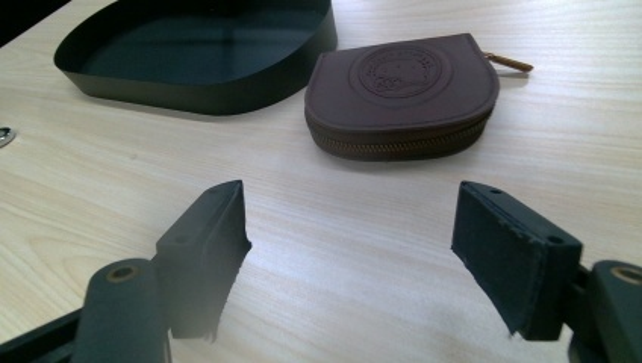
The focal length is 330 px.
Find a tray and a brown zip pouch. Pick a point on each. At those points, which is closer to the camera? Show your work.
Tray: pixel (202, 56), depth ≈ 30.9 cm
Brown zip pouch: pixel (402, 96), depth ≈ 18.1 cm
Compare the depths: 18.1 < 30.9
Closer to the camera: brown zip pouch
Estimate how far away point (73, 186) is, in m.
0.237
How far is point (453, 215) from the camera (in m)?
0.162
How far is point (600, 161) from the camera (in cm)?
16.3
